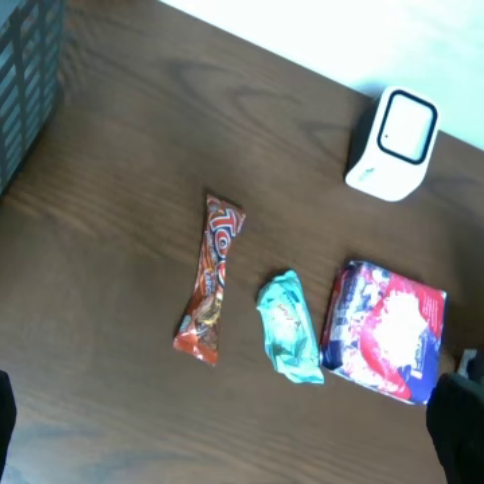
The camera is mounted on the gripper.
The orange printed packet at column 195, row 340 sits thirty-five centimetres from the gripper's fingertips.
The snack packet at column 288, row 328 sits thirty-eight centimetres from the gripper's fingertips.
